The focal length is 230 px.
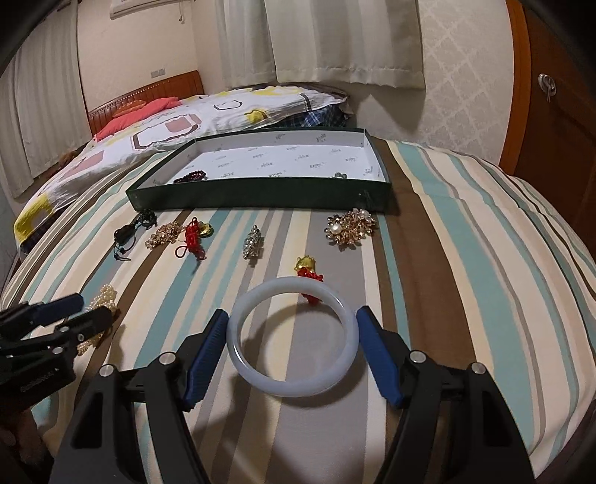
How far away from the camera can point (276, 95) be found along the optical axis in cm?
81.5

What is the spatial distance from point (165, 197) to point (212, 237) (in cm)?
10.2

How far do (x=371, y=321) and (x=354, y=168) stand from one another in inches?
9.78

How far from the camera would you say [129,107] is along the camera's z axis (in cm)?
143.1

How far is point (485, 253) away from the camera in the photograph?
16.2cm

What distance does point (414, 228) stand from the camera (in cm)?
19.2

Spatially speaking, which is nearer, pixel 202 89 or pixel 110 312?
pixel 110 312

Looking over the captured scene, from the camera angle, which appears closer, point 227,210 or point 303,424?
point 303,424

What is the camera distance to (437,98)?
54.3cm

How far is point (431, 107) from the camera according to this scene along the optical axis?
0.585m

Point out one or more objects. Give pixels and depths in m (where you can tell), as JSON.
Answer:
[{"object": "gold pearl brooch", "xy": [350, 225], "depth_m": 0.188}, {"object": "white bangle", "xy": [292, 337]}, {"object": "red knot charm", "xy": [192, 238], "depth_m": 0.191}, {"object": "dark bead bracelet", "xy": [190, 176]}, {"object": "gold-and-red charm", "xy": [309, 274]}, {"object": "silver brooch", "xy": [253, 242], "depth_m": 0.188}]

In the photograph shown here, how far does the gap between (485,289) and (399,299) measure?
0.279 feet

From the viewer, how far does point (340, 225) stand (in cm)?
18.4

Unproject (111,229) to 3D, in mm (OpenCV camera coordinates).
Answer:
(-249, -35, 242)

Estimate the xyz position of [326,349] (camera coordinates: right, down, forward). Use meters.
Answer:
(0.021, 0.055, 0.124)

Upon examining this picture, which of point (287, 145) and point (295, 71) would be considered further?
point (295, 71)

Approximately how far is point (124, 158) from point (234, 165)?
49.7cm

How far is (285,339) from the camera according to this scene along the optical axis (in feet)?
0.430
